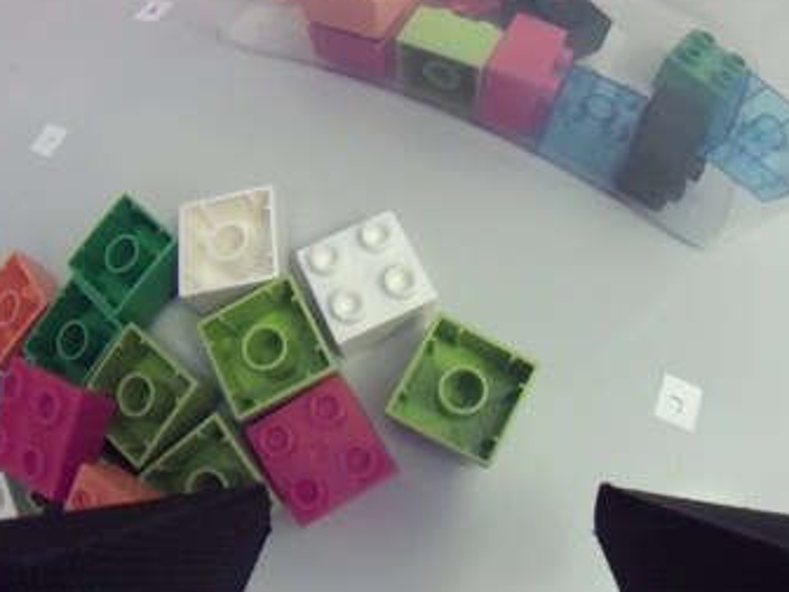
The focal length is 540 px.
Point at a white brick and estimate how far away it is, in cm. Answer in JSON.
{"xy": [362, 273], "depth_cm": 15.0}
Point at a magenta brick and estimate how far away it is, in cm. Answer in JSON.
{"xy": [322, 454], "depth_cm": 13.8}
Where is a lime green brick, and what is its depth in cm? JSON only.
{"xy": [468, 377], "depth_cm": 14.7}
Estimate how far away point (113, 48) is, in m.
0.191
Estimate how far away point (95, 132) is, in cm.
18.1
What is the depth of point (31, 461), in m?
0.113
